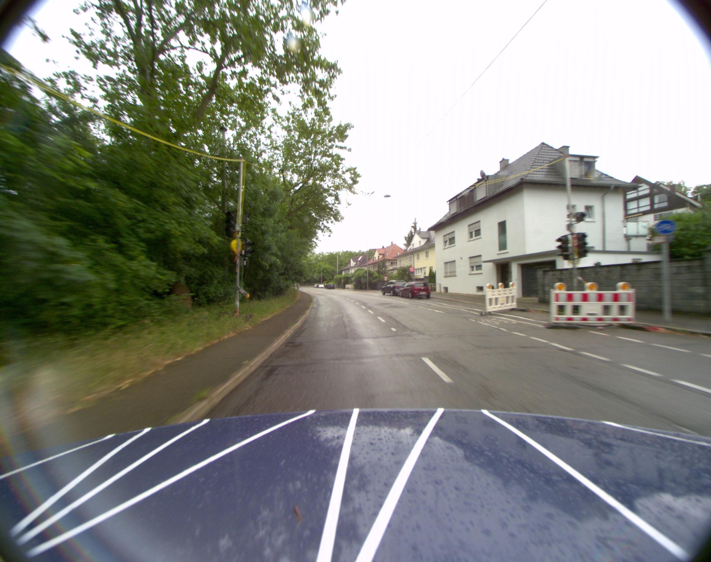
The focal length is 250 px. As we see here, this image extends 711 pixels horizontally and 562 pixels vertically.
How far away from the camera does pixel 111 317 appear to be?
17.6 feet

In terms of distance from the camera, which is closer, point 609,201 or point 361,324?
point 361,324

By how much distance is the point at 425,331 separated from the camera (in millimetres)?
8007

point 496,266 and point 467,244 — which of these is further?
point 467,244

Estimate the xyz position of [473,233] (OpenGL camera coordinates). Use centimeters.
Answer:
(1024, 440, -2194)

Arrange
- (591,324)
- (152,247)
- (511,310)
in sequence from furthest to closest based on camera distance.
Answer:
(511,310)
(591,324)
(152,247)

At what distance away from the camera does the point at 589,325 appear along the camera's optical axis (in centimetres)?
715

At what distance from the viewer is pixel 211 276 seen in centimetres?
972

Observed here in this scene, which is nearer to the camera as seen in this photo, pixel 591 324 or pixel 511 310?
pixel 591 324

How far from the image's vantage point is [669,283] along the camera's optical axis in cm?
795

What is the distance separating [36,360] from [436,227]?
28.4 metres

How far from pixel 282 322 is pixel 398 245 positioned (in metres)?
61.3

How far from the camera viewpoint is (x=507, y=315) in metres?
10.7

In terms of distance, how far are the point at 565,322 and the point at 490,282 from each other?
13.5 m

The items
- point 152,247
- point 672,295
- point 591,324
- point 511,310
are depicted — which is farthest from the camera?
point 511,310

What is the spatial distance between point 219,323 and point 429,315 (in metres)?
8.54

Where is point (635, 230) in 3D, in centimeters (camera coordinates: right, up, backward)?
(1980, 376, -1777)

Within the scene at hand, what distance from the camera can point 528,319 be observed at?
9.45 meters

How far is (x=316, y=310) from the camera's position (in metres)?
15.4

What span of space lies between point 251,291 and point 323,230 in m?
9.26

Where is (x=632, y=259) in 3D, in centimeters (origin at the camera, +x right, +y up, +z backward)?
(1512, 133, -1370)

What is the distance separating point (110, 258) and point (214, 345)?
111 inches

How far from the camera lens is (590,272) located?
10396mm
